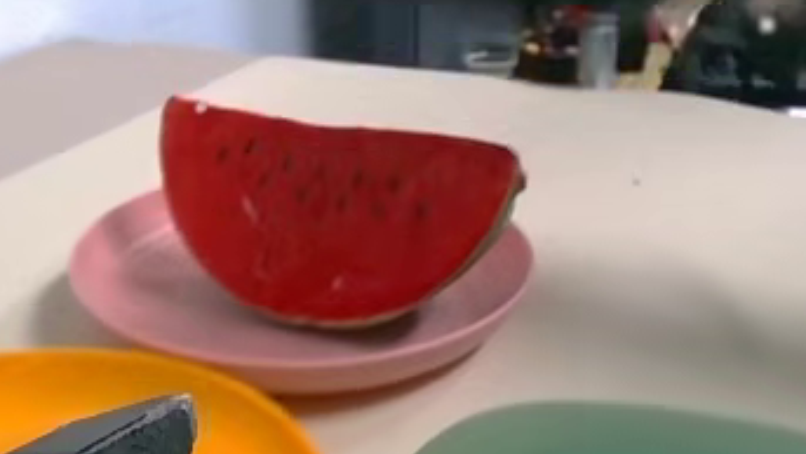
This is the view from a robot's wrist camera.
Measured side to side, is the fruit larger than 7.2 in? No.
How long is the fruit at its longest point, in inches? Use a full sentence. The estimate for the length of the fruit is 5.3 in.
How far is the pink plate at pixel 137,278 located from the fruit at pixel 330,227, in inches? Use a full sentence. distance from the pink plate at pixel 137,278 to the fruit at pixel 330,227 is roughly 3.7 in
